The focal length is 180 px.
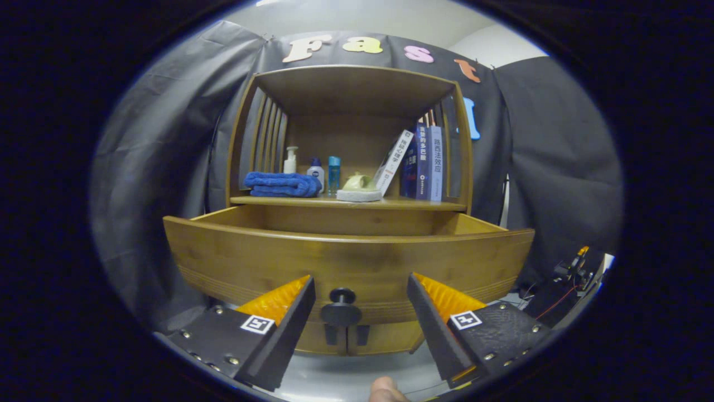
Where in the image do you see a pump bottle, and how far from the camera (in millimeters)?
(290, 161), 591 millimeters

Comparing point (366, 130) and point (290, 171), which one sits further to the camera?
point (366, 130)

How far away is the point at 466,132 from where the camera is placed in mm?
354

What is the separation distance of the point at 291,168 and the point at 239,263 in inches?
20.17

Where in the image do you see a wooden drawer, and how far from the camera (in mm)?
(346,262), 154 mm

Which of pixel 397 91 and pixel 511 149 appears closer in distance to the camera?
pixel 397 91

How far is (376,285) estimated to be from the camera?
157 mm

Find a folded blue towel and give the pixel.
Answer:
(281, 184)

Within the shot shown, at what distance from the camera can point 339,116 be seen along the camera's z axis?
663 millimetres

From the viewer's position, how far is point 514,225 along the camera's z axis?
87.5 centimetres

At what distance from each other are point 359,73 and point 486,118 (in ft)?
2.89

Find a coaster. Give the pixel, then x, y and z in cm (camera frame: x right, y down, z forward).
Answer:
(359, 196), at (-0.4, -2.6, 35.5)

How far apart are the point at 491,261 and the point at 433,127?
47.2 cm

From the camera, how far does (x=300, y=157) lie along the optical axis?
26.52 inches

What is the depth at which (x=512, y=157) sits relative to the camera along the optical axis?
0.84 metres

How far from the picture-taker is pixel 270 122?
483 millimetres

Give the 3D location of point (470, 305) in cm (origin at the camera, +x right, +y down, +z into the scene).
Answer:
(6.7, 6.9, 8.2)

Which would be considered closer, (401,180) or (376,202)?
(376,202)

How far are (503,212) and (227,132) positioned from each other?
1674mm

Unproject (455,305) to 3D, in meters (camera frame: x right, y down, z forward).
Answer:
(0.059, 0.069, 0.087)

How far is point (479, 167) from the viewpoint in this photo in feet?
2.63
